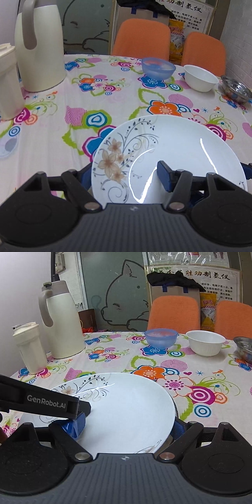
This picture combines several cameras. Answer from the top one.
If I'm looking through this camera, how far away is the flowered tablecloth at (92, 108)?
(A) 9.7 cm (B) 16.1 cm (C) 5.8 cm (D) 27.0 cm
D
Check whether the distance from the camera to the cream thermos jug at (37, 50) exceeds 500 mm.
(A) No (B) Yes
A
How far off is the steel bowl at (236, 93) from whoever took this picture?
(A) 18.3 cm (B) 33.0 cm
B
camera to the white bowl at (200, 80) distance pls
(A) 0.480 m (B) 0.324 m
B
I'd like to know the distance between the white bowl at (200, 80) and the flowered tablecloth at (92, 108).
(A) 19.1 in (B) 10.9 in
B
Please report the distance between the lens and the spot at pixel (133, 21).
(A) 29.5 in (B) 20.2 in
A
